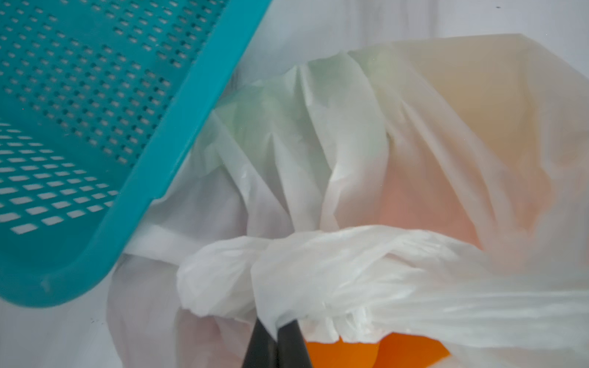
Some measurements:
the knot @ (228, 280) depth from viewpoint	9.0 centimeters.
point (248, 42) depth estimate	10.8 centimeters.
camera depth of point (128, 231)	9.9 centimeters.
distant one of point (271, 292), point (318, 361)	Point (318, 361).
